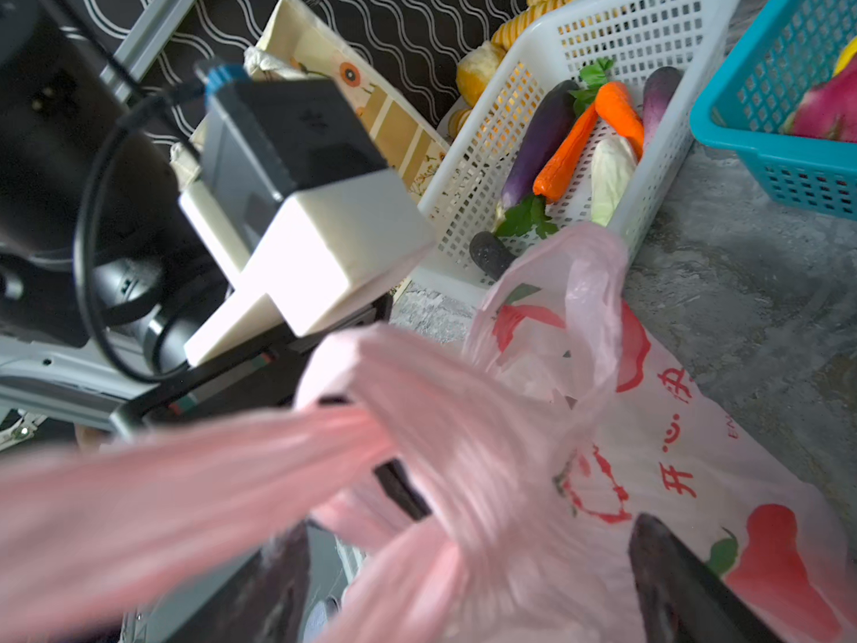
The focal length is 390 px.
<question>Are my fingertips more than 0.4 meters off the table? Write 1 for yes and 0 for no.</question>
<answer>0</answer>
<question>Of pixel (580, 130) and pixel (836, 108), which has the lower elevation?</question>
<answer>pixel (580, 130)</answer>
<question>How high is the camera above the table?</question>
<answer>0.329 meters</answer>
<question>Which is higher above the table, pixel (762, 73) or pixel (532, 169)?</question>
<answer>pixel (762, 73)</answer>
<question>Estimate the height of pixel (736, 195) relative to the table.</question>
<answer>0.000 meters</answer>
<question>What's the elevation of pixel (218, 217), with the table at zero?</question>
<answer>0.312 meters</answer>
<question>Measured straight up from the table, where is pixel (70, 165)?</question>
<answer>0.340 meters</answer>
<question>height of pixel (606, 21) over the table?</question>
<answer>0.086 meters</answer>
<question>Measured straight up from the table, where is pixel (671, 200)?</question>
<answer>0.000 meters</answer>
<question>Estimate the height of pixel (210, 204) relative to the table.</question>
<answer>0.314 meters</answer>
